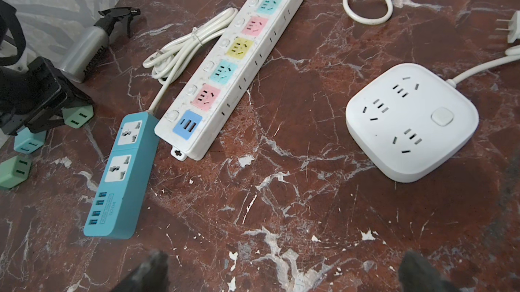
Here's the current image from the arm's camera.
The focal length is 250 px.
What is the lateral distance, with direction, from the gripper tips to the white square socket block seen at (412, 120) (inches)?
Right 5.1 in.
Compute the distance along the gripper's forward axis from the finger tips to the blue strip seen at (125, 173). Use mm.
201 mm.
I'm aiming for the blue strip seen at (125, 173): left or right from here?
Left.
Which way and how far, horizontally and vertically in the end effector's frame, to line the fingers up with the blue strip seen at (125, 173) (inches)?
Left 7.9 in / down 4.6 in.
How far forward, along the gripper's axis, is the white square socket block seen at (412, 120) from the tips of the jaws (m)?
0.149 m.
